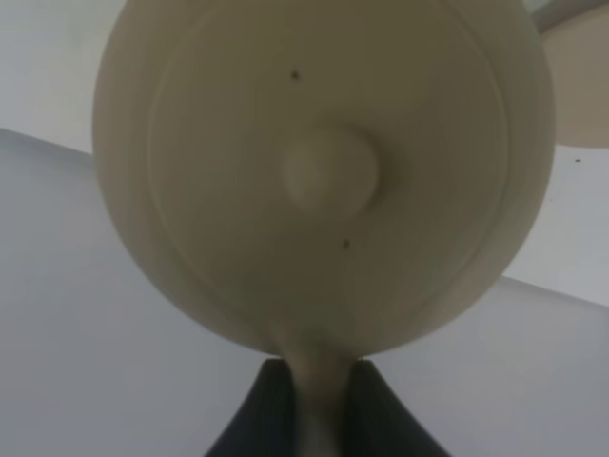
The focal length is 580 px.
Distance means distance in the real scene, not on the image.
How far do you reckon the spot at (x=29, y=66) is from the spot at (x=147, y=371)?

21.1 cm

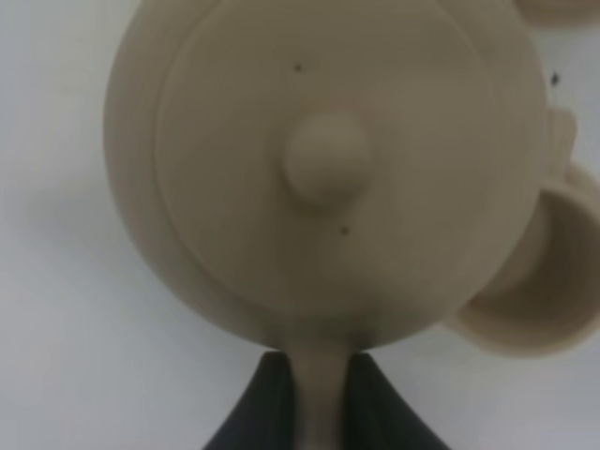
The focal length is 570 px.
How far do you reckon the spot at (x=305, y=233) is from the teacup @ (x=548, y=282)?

11.8 cm

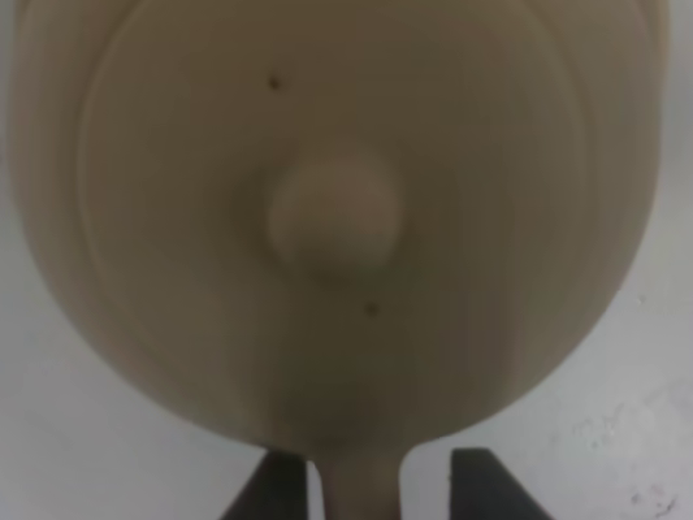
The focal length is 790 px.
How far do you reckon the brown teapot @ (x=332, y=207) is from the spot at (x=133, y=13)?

2.8 cm

